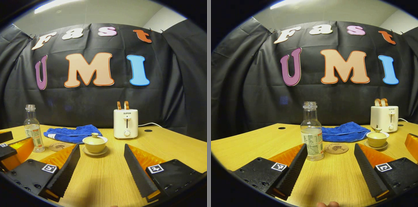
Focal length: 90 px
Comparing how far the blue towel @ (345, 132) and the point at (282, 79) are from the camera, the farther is the point at (282, 79).
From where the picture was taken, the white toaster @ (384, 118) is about 34 cm away.
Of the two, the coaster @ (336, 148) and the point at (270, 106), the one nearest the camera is the coaster @ (336, 148).
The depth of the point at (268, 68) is 72 cm.
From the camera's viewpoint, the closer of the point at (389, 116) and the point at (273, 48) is the point at (389, 116).
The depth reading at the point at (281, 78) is 70 cm.
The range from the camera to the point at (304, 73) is 64 cm.
